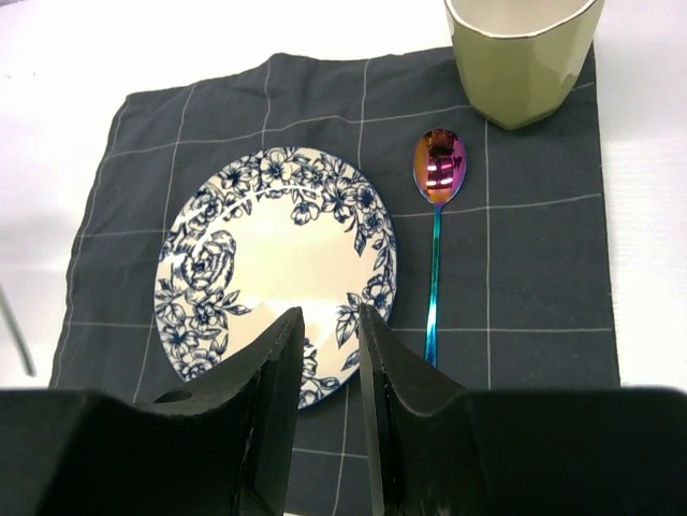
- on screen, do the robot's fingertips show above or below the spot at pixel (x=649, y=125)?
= Below.
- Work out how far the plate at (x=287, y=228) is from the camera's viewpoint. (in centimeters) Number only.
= 35.1
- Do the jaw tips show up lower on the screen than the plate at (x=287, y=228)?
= Yes.
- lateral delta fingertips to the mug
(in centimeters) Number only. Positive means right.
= 9.9
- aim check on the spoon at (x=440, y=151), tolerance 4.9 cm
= No.
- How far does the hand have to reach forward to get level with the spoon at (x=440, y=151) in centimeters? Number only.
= 17.6
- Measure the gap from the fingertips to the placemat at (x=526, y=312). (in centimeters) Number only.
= 17.9
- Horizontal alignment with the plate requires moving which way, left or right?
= left
